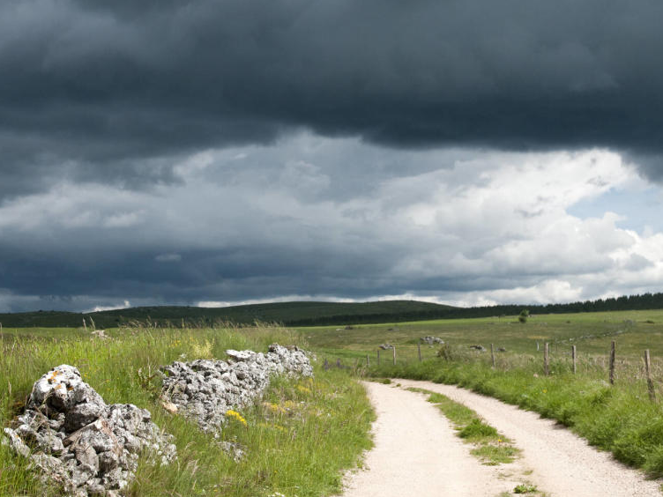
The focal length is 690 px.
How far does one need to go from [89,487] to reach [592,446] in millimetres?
12718

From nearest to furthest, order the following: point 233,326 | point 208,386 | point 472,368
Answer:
point 208,386, point 233,326, point 472,368

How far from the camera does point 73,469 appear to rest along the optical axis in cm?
873

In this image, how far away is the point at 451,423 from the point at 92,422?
14.9m

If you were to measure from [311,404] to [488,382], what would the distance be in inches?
601

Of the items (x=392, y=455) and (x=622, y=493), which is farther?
(x=392, y=455)

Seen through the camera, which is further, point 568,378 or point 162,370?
point 568,378

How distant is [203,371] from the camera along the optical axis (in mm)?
15625

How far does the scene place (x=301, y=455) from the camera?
44.7 ft

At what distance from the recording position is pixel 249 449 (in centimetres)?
1311

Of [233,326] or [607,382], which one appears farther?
[233,326]

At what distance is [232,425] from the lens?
14.0 meters

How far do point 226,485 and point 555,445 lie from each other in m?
9.95

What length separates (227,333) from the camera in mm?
24001

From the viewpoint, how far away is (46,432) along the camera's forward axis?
9124mm

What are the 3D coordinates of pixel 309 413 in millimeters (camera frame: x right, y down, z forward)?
(-570, 4271, 17975)

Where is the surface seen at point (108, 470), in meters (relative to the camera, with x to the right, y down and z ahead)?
(-2.86, 2.85, 9.04)

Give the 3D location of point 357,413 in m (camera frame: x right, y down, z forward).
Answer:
(0.82, 5.17, 21.71)

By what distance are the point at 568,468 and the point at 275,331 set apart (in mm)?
16181

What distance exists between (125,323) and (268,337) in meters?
6.54

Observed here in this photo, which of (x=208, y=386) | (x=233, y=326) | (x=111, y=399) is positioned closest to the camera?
(x=111, y=399)

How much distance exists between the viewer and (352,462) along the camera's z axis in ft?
50.1

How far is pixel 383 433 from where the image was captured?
65.6 ft
